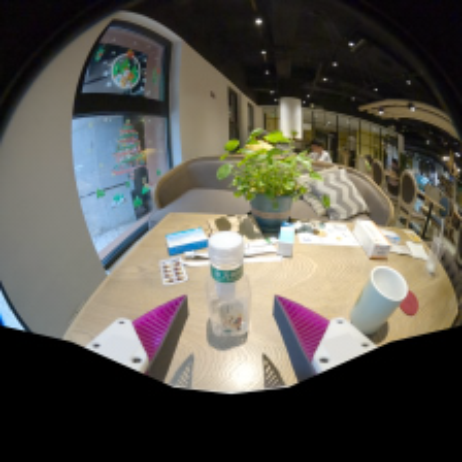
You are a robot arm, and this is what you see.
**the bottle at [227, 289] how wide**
5 centimetres

